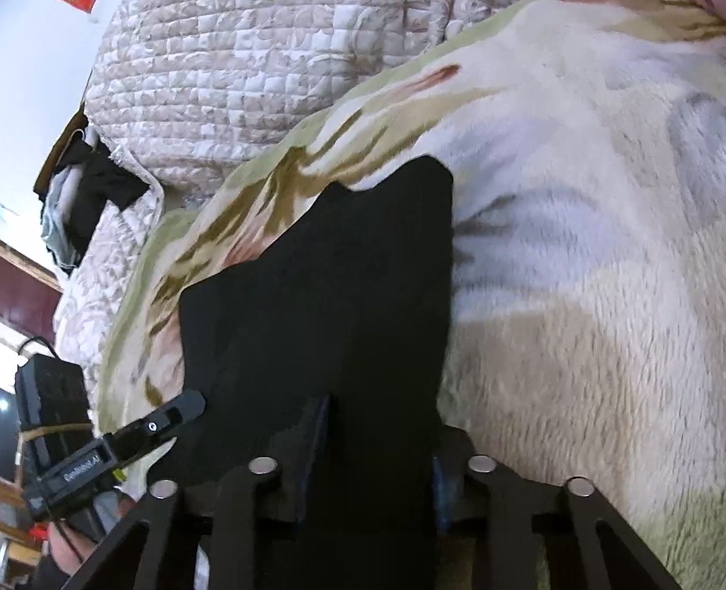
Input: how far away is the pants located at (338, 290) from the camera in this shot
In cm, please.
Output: 15.4 centimetres
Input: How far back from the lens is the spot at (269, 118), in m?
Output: 0.440 metres
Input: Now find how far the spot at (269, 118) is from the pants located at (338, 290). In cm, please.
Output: 41.2 centimetres
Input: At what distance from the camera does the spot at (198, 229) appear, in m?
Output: 0.438 metres
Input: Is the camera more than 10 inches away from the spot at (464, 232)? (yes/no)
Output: no
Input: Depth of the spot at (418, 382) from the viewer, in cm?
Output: 11.2 centimetres
